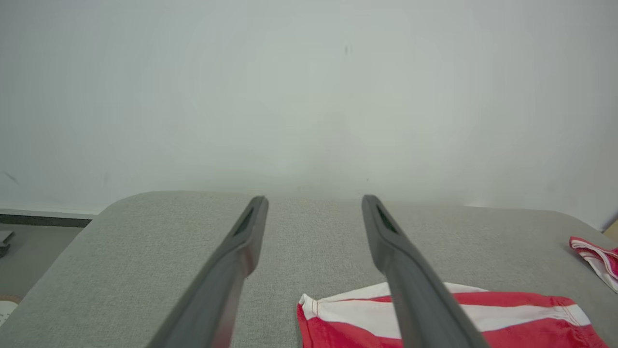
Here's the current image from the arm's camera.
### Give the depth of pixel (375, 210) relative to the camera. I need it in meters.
0.093

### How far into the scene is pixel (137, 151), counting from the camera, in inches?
20.9

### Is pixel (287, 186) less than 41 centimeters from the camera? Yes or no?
No

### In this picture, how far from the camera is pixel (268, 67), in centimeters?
47.3

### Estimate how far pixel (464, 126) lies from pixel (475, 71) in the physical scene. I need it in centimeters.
13.4

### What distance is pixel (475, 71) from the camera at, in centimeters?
52.0

